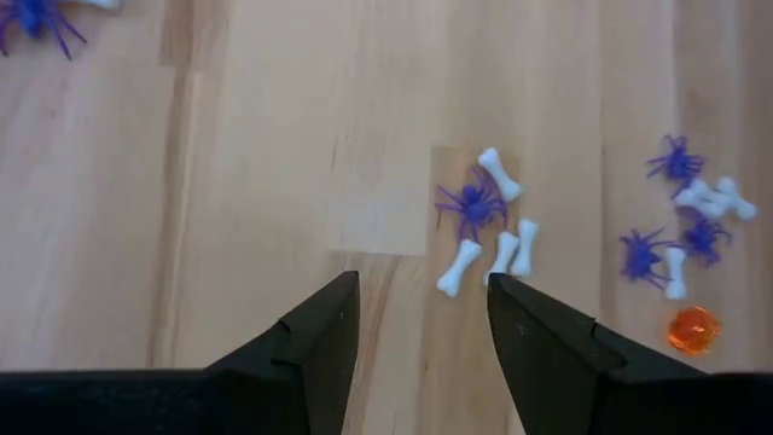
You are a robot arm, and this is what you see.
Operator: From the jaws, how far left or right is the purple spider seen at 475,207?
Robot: 2.7 cm right
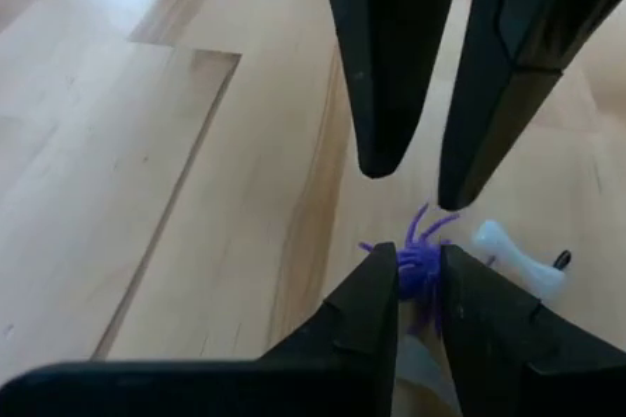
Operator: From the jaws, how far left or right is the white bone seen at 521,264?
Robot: 2.7 cm right
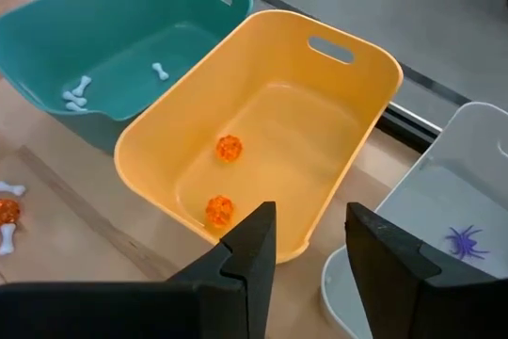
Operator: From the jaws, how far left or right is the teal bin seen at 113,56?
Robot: 20.6 cm left
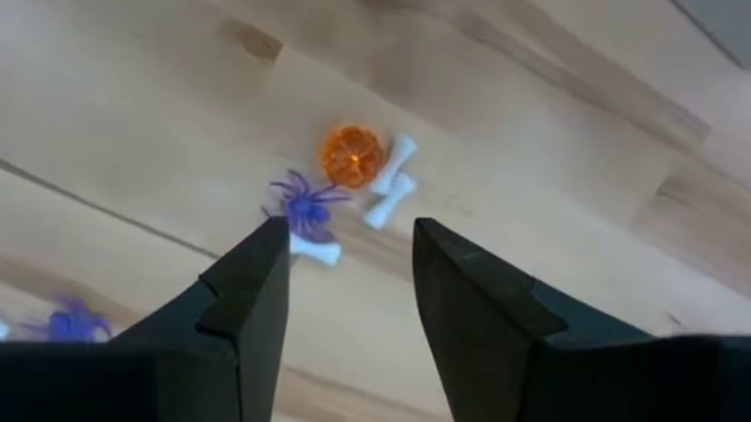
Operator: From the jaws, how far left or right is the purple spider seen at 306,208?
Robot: 1.4 cm left
